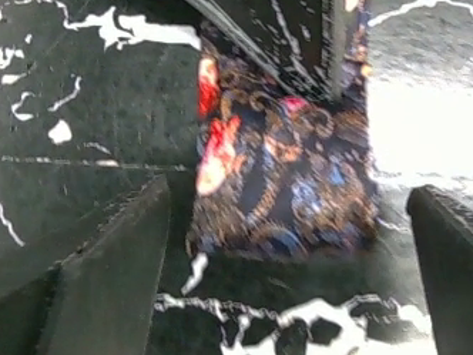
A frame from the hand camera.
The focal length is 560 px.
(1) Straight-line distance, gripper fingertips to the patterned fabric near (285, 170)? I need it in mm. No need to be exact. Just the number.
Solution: 10
